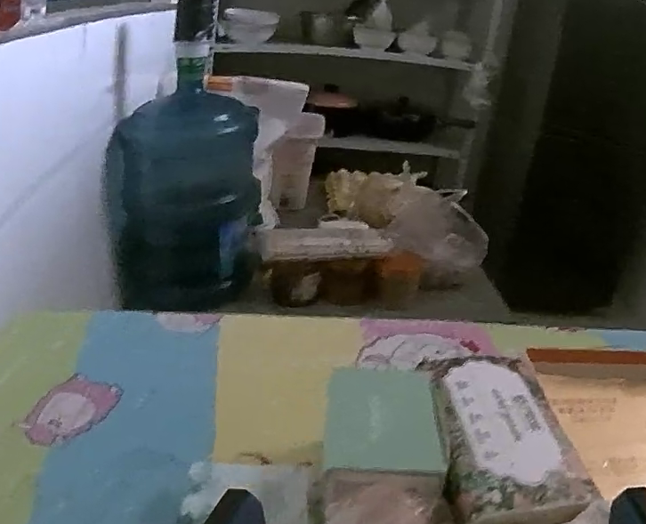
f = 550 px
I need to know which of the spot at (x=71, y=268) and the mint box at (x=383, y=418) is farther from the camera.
spot at (x=71, y=268)

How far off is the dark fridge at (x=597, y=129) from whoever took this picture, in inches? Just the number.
70.1

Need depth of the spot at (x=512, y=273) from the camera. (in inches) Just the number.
80.0

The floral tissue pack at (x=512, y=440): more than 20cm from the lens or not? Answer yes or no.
yes

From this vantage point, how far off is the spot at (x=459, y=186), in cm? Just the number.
207.2

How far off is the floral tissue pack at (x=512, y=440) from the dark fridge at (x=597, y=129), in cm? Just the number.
182.6

